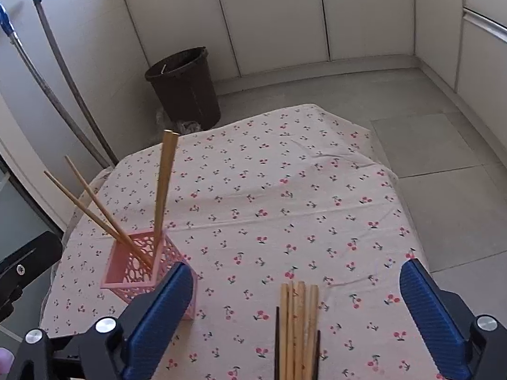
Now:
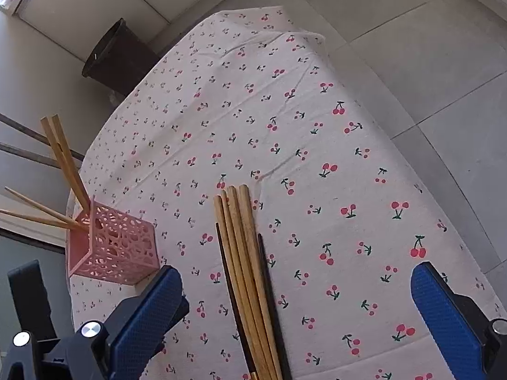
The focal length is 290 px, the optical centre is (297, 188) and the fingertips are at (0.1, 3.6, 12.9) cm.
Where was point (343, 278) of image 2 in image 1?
out of view
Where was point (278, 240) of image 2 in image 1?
[335, 341]
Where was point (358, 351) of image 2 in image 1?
out of view
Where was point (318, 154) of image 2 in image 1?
[386, 285]
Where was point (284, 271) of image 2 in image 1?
[334, 367]
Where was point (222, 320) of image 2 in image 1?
out of view
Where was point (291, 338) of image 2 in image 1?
out of view
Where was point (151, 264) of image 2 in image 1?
[188, 312]
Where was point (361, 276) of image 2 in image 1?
out of view
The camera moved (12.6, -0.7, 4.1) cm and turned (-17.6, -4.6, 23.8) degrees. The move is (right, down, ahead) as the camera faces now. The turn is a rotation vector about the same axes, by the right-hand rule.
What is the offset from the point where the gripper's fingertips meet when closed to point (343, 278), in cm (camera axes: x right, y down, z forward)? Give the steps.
Match in image 1: out of view, so can't triangulate
Depth ≈ 22.6 cm
Right of the camera ≈ 3.8 cm
Down from the camera ≈ 7.3 cm
From the fingertips = (right, down, depth) - fingertips = (3.8, 7.3, 22.6) - (0.1, 3.6, 12.9) = (3.7, 3.7, 9.7) cm
Would the fingertips close on that exact spot? no
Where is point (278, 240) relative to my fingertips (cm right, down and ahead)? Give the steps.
Match in image 1: (335, 341)
Lens distortion: too large to triangulate
Depth ≈ 26.4 cm
Right of the camera = (x - centre x) · depth / focal length = (278 - 297) · 26.4 / 290 = -1.7 cm
Down from the camera = (y - centre y) · depth / focal length = (240 - 188) · 26.4 / 290 = 4.7 cm
From the fingertips = (right, down, depth) - fingertips = (-1.7, 4.7, 26.4) - (0.1, 3.6, 12.9) = (-1.8, 1.1, 13.5) cm
Would the fingertips close on that exact spot? no
